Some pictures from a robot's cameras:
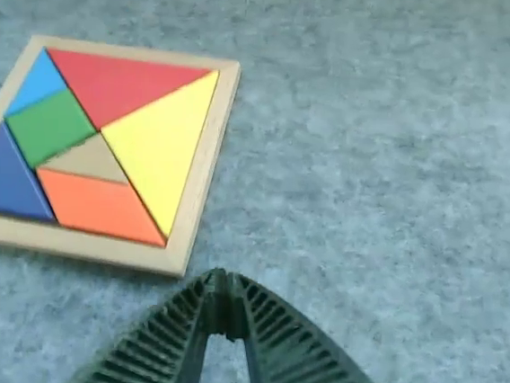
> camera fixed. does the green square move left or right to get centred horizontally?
right
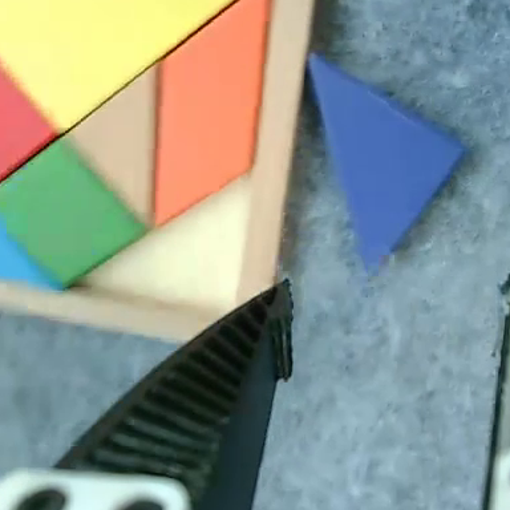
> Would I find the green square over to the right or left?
left
